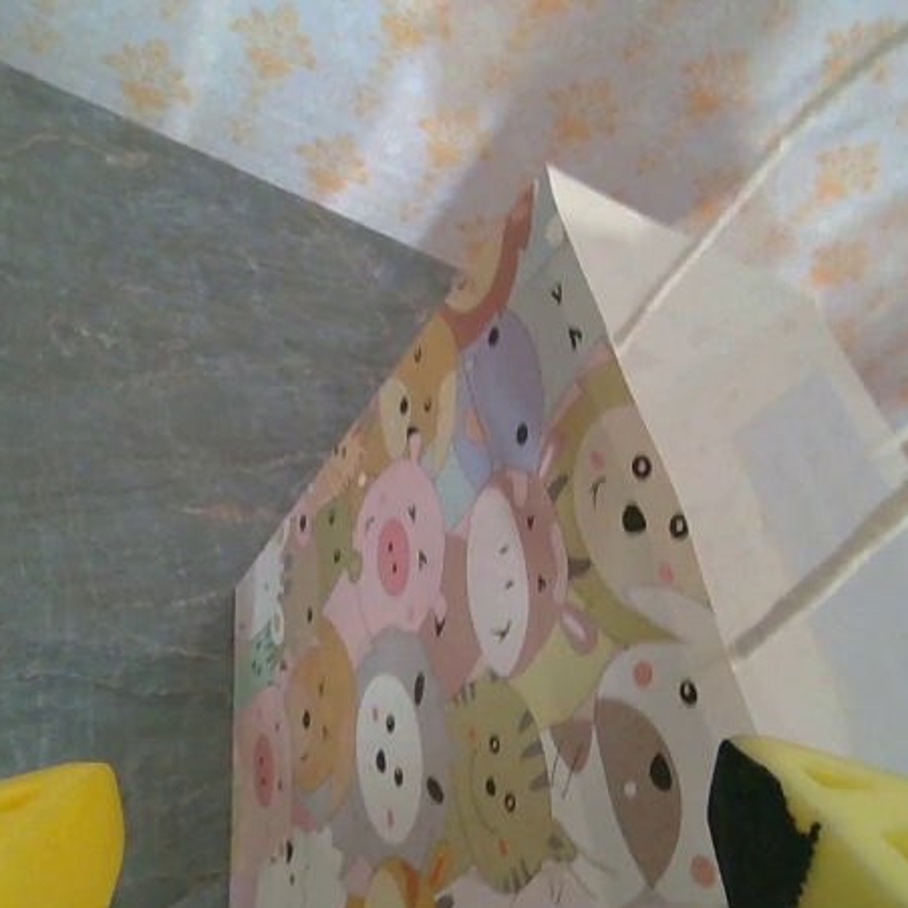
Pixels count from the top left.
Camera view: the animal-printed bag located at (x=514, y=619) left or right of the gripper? right
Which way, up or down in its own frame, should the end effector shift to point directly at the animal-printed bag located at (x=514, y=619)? down
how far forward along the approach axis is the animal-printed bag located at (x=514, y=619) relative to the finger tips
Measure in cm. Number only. 9.8
